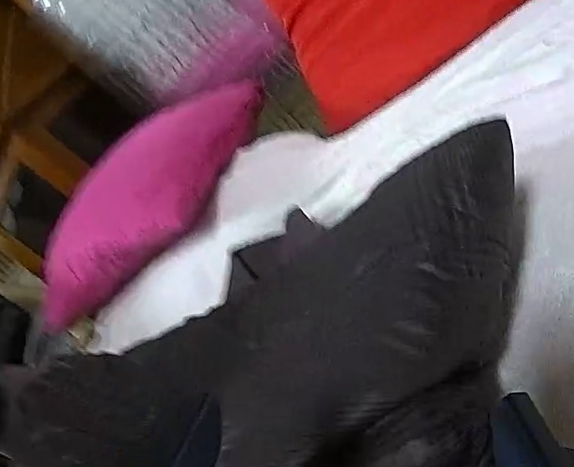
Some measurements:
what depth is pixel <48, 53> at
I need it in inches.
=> approximately 40.1 inches
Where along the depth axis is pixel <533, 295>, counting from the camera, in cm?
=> approximately 22.6 centimetres
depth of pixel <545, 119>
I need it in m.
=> approximately 0.308 metres
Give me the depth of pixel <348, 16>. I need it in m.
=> approximately 0.644 metres
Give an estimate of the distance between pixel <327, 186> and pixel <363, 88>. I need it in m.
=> approximately 0.166 metres
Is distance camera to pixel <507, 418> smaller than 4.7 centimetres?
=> no
